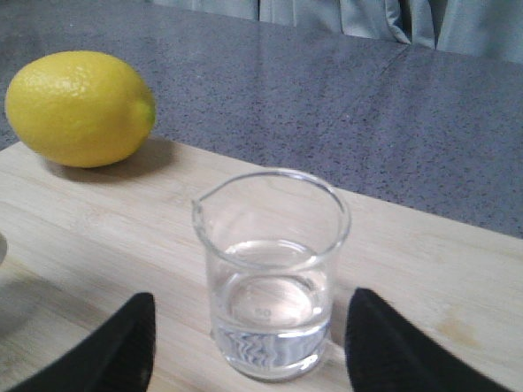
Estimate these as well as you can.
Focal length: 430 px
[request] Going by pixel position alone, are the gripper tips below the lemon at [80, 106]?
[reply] Yep.
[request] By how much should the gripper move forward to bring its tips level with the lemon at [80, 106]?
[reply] About 12.9cm.
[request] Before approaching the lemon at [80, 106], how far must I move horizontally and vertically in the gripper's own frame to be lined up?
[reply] Left by 8.9cm, up by 3.9cm.
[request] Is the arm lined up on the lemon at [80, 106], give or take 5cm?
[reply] Nope.
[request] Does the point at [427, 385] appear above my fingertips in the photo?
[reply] Nope.
